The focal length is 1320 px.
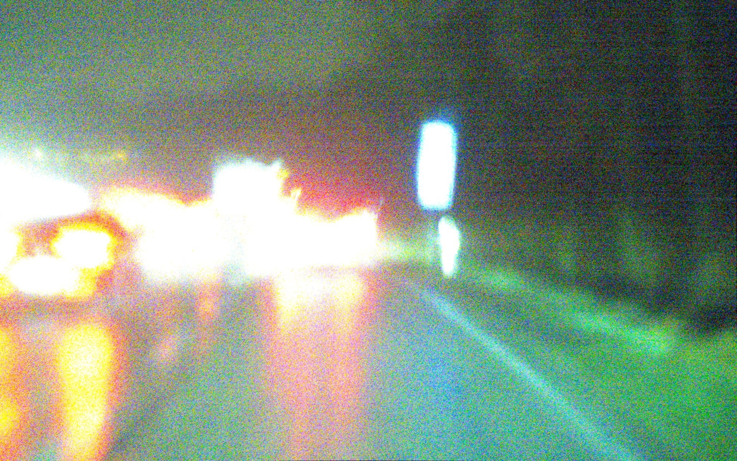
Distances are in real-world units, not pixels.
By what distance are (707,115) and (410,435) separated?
20.7 meters

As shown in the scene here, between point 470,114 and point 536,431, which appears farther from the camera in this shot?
point 470,114

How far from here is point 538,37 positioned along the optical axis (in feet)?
107

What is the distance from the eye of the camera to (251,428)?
8601 millimetres

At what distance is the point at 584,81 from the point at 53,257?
2282 centimetres

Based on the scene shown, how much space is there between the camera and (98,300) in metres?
16.6

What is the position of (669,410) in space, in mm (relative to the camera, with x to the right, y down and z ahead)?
(2164, 1305, 9389)

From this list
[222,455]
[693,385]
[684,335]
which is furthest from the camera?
[684,335]

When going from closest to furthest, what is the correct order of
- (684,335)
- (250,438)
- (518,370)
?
(250,438) < (518,370) < (684,335)

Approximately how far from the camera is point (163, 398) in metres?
9.88

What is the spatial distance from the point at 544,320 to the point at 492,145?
16.3m

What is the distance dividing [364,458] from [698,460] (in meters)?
1.98

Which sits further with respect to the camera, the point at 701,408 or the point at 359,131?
the point at 359,131

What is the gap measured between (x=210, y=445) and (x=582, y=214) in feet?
83.2

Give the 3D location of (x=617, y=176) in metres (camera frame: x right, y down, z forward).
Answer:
(6.90, -1.34, 36.07)

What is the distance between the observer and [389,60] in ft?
108

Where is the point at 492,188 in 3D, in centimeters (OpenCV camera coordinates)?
(316, -92, 3289)

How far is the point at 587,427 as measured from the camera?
9.01 m

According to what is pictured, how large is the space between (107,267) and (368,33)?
17.0 m

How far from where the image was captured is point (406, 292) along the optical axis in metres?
33.0

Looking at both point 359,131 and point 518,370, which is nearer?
point 518,370

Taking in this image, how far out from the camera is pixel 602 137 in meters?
35.9

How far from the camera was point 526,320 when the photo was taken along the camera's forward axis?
16.5 m
